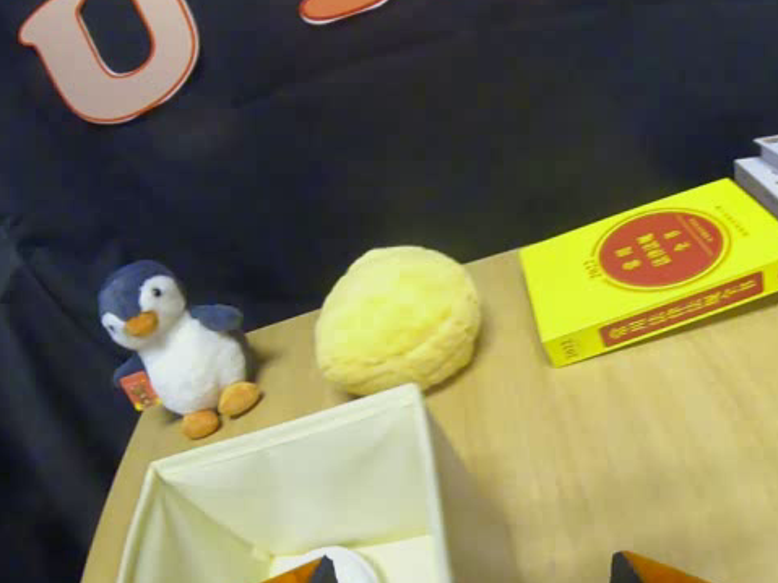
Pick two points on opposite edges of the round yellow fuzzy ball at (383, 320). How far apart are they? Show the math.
True size ~ 15.8 cm
Edges: (314, 327), (482, 311)
Size in pixels = sqrt((482 - 314)**2 + (327 - 311)**2) = 169 px
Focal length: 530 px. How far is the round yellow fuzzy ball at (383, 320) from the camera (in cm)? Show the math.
Distance from the camera = focal length * true size / size in pixels = 530 * 15.8 / 169 = 49.6 cm
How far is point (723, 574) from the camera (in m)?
0.289
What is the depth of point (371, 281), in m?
0.474
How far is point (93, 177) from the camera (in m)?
0.662
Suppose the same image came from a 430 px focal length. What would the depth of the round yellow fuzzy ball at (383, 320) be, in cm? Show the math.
Distance from the camera = focal length * true size / size in pixels = 430 * 15.8 / 169 = 40.2 cm
